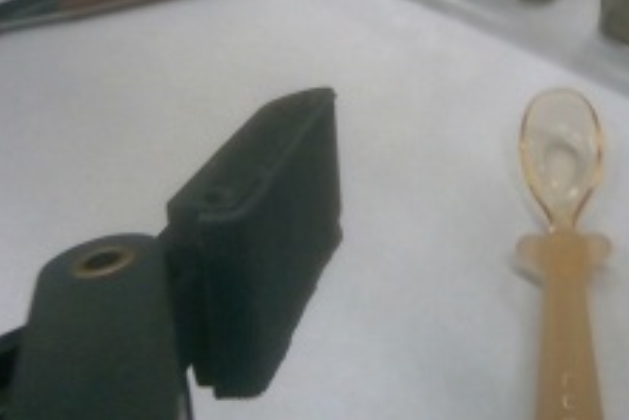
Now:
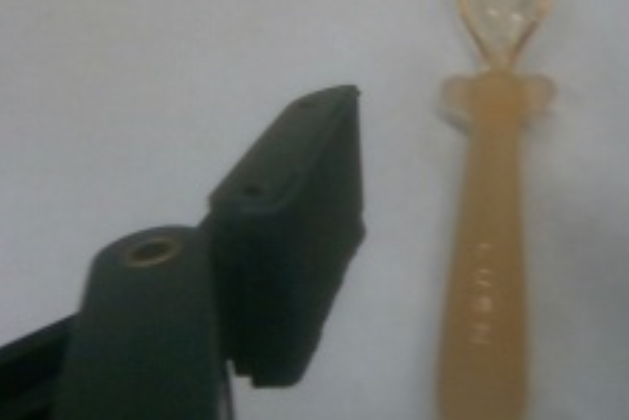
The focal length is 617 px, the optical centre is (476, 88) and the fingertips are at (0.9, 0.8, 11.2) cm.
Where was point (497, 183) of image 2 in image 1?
[570, 324]
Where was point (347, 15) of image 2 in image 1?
[430, 186]
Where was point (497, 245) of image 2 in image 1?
[576, 374]
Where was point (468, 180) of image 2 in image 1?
[548, 321]
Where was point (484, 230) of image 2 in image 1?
[564, 363]
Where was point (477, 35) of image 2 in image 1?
[542, 202]
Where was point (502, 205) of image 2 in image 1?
[577, 342]
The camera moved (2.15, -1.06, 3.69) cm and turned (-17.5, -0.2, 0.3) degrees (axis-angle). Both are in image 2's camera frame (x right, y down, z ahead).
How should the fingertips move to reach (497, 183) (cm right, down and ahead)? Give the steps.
Match in image 1: (570, 324)
Lens distortion: small
Corrected for the turn = (570, 324) rotated by (17.5, 0.2, -0.3) degrees = (567, 125)
Shift in x = 567 - 497 = 70 px
Pixels from centre = 567 - 476 = 91 px
Depth = (focal length × move right - pixels from centre × move ahead) / shift = (617 × 2.15 - 91 × 3.69) / 70 = (1326.55 - 335.79) / 70 = 990.76 / 70 = 14.2 cm
Right of the camera = (x - centre x) × depth / focal length = (497 - 476) × 14.2 / 617 = 0.5 cm
Down from the camera = (y - centre y) × depth / focal length = (183 - 88) × 14.2 / 617 = 2.2 cm
Offset = (right, down, depth) - fingertips = (0.5, 2.2, 14.2) - (0.9, 0.8, 11.2) = (-0.4, 1.4, 3.0) cm
If I closed now, would that point be between the fingertips? no
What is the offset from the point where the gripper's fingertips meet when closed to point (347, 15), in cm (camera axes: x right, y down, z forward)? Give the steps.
Match in image 1: (430, 186)
Lens distortion: small
Corrected for the turn = (430, 186) rotated by (17.5, 0.2, -0.3) degrees = (432, -4)
Shift in x = 432 - 347 = 85 px
Pixels from centre = 432 - 476 = -44 px
Depth = (focal length × move right - pixels from centre × move ahead) / shift = (617 × 2.15 - (-44) × 3.69) / 85 = (1326.55 - (-162.36)) / 85 = 1488.91 / 85 = 17.5 cm
Right of the camera = (x - centre x) × depth / focal length = (347 - 476) × 17.5 / 617 = -3.7 cm
Down from the camera = (y - centre y) × depth / focal length = (15 - 88) × 17.5 / 617 = -2.1 cm
Offset = (right, down, depth) - fingertips = (-3.7, -2.1, 17.5) - (0.9, 0.8, 11.2) = (-4.6, -2.9, 6.3) cm
If I closed now, would that point be between the fingertips? no
